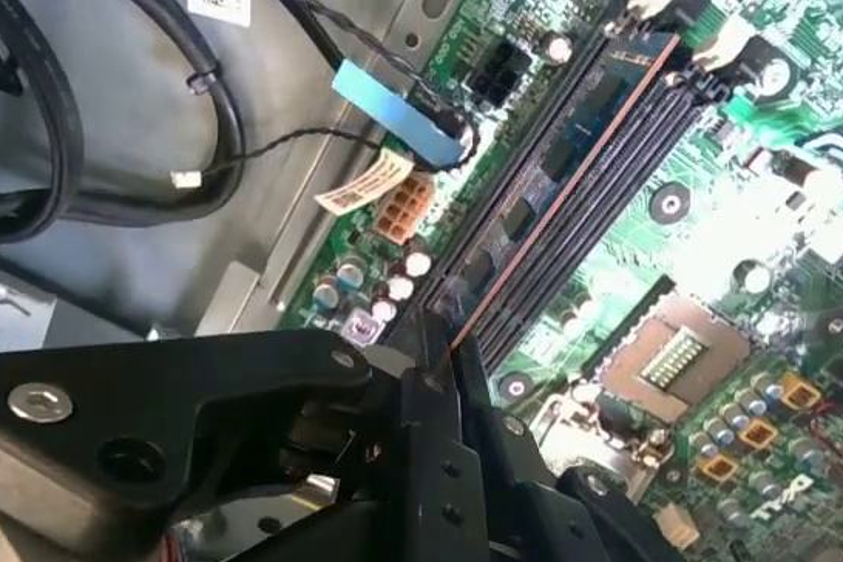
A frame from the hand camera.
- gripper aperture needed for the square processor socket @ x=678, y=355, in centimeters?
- Probably around 3.8 cm.
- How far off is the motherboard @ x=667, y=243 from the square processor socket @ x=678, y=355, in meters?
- I'd say 0.041 m.
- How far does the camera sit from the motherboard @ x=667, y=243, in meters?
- 0.182 m.
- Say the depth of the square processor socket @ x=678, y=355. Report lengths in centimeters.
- That's 20.2 cm.
